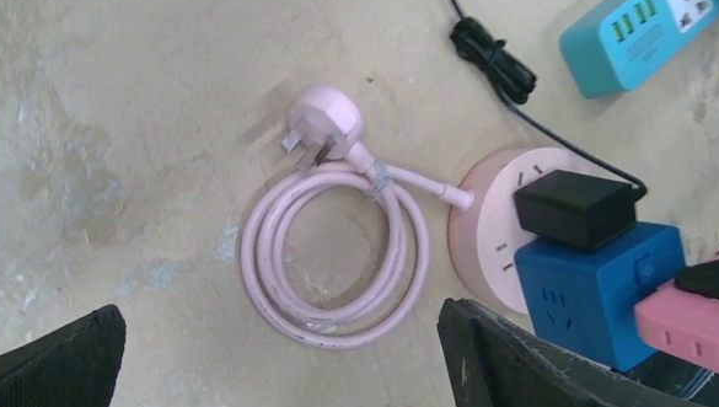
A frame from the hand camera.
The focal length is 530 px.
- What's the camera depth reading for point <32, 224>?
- 0.233 m
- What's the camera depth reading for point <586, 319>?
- 0.275 m
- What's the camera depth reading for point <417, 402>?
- 0.324 m
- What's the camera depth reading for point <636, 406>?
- 0.078 m
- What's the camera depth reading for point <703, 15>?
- 0.363 m
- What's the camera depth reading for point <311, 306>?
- 0.287 m
